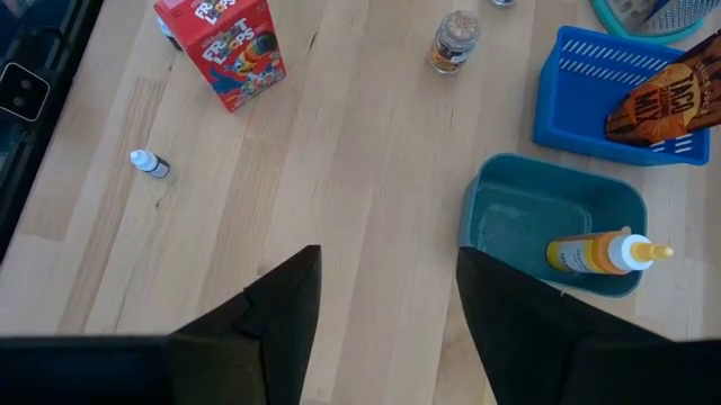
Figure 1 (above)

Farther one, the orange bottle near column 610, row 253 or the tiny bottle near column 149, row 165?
The tiny bottle sits farther back.
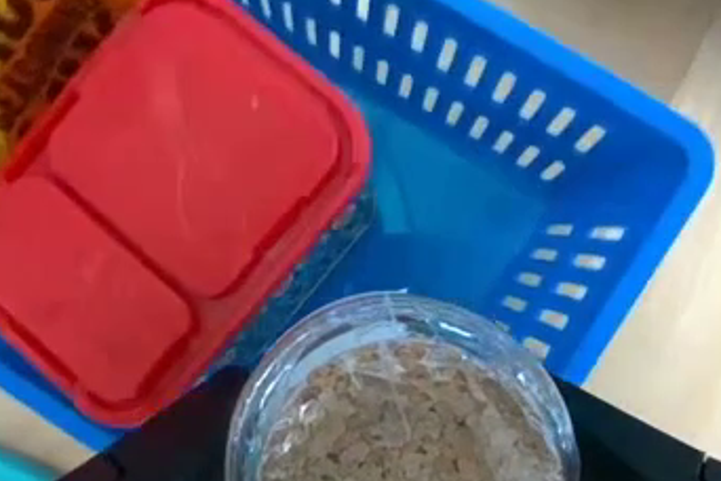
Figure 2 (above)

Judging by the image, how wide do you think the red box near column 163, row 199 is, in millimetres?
61mm or so.
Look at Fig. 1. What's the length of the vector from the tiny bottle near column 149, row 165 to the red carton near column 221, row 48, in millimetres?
~131mm
